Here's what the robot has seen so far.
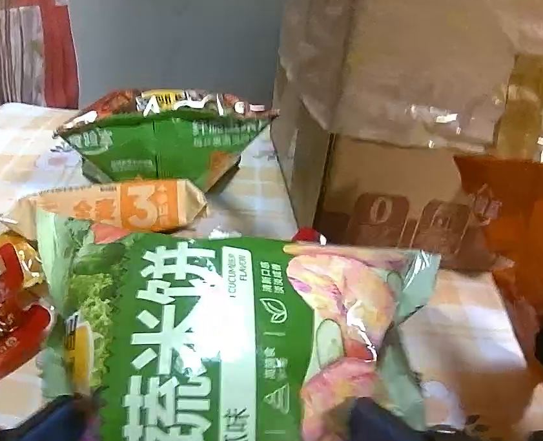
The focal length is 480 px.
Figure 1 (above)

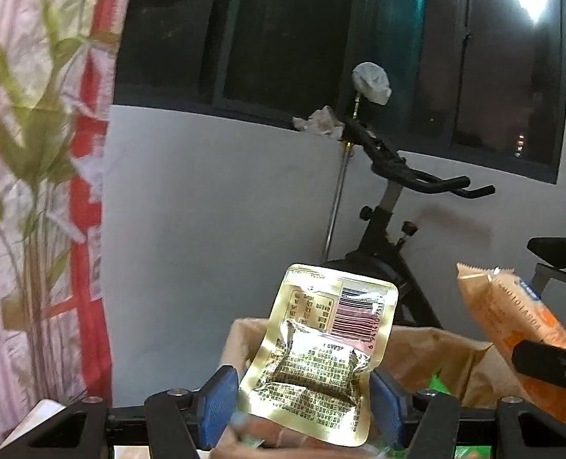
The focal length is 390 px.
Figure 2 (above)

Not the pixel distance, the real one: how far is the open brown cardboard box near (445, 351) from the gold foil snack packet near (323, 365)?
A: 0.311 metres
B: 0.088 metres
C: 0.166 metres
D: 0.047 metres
A
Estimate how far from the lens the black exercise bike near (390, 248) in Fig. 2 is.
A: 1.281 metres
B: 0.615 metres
A
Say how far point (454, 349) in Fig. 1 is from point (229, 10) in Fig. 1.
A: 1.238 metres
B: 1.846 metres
A
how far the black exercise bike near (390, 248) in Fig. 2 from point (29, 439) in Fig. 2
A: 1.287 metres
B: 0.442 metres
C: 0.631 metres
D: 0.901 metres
A
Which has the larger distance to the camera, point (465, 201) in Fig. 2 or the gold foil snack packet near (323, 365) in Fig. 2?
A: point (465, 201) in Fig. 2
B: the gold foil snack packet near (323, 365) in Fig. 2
A
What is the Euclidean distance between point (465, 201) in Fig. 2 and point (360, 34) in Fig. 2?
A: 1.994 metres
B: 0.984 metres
B
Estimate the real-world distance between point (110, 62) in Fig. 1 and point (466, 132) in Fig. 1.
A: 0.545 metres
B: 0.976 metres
B
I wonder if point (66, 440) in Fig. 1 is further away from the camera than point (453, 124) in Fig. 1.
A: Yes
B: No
B
